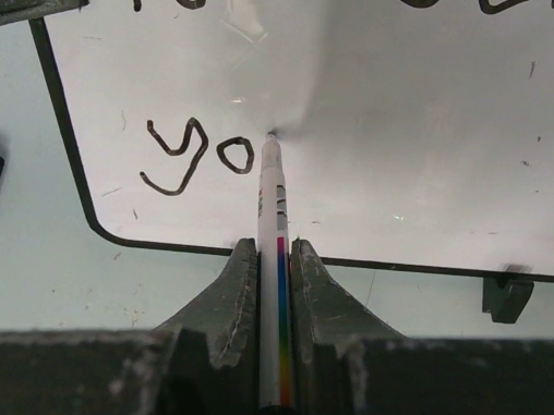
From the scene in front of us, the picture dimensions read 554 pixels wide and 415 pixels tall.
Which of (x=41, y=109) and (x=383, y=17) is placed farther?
(x=41, y=109)

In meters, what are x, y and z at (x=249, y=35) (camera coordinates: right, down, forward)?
(-0.010, -0.064, 0.171)

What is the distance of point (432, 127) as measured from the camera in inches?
7.69

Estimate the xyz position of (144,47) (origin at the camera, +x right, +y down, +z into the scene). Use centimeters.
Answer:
(-5.0, -6.1, 17.7)

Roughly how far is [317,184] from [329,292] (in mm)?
127

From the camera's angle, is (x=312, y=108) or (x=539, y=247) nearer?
(x=312, y=108)

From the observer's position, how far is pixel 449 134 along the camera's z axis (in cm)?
19.7

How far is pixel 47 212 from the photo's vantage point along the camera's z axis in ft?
0.91

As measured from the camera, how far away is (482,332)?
277mm

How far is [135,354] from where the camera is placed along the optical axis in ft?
0.12

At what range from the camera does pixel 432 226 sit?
9.27 inches

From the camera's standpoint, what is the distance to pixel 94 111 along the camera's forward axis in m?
0.20

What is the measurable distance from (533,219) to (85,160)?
21.7 centimetres

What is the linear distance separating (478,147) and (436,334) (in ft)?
0.42

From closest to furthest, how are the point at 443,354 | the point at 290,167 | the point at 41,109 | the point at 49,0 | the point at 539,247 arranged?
1. the point at 443,354
2. the point at 49,0
3. the point at 290,167
4. the point at 539,247
5. the point at 41,109

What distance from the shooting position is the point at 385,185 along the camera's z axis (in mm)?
219

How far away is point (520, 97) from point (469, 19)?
4.2 cm

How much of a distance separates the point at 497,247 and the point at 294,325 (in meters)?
0.18

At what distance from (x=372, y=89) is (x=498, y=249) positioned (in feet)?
0.40

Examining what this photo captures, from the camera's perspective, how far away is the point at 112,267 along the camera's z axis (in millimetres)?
276

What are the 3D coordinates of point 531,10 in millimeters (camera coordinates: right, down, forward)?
(88, -68, 159)

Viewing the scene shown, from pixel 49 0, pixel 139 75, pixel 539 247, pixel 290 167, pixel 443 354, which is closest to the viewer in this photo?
pixel 443 354

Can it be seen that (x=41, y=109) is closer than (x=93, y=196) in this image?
No
